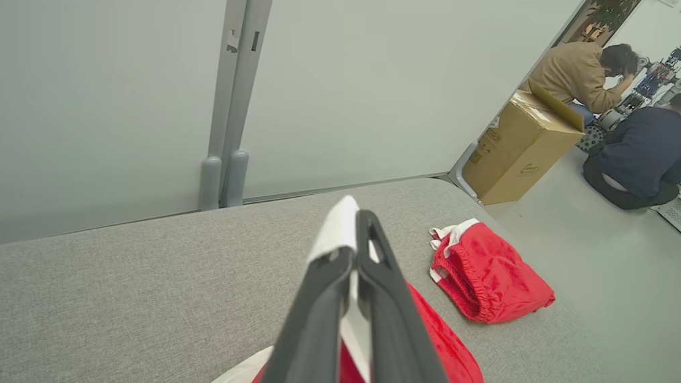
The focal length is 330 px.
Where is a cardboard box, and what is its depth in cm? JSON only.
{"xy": [537, 133], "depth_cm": 118.1}
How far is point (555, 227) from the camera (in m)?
1.539
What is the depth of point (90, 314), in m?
0.270
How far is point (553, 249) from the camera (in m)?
1.384
